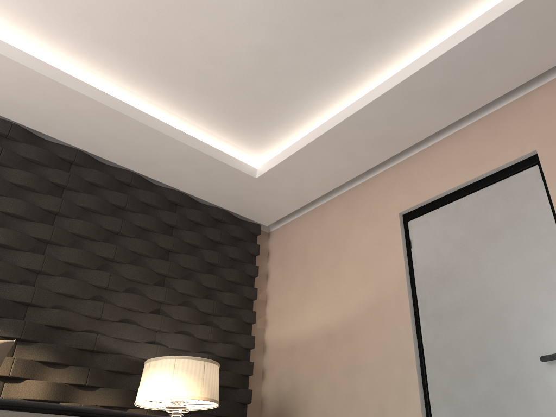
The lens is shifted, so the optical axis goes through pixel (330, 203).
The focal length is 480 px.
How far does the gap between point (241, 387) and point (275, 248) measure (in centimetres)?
122

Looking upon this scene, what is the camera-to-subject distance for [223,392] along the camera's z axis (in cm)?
343

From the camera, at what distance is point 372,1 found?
8.38 feet

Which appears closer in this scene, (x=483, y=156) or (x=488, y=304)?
(x=488, y=304)

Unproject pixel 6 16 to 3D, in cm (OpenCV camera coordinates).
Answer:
(-175, -101, 258)

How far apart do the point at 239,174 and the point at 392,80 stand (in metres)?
1.39

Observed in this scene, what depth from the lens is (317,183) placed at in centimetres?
374

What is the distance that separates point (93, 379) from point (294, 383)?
1.35 meters

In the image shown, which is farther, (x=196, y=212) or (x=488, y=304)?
(x=196, y=212)

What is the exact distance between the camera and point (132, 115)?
3039 millimetres

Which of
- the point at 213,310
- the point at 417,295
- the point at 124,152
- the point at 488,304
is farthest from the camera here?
the point at 213,310

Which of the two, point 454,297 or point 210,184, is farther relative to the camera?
point 210,184

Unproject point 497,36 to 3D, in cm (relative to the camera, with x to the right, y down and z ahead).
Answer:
(89, -89, 255)

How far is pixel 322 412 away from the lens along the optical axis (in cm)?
321

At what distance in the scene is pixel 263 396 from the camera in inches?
145

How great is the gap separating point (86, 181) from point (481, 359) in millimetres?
2763

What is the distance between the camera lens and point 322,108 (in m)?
3.27

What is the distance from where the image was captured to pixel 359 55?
2.87m

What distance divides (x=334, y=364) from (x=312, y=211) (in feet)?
4.31

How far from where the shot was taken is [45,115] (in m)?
2.99

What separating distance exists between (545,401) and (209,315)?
2.34 m

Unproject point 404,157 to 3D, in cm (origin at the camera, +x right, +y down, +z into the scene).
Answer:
(54, -34, 350)

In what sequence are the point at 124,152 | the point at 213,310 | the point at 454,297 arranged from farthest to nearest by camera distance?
the point at 213,310
the point at 124,152
the point at 454,297
